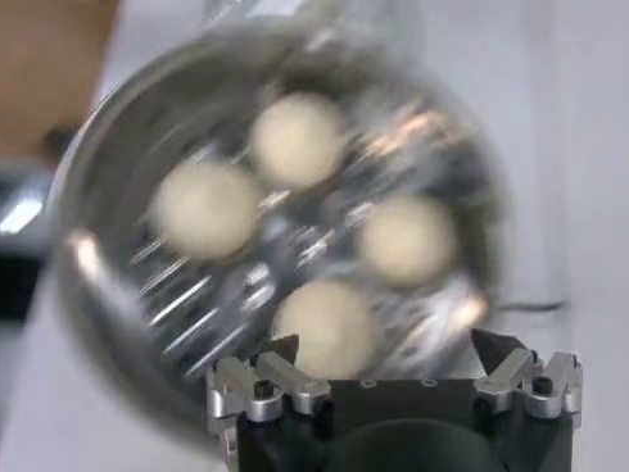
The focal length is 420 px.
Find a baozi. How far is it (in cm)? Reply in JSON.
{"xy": [404, 239], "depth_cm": 32.2}
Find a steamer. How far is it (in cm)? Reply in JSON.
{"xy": [84, 258], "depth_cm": 27.3}
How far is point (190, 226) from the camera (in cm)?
29.8
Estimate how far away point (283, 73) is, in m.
0.35
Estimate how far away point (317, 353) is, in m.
0.28
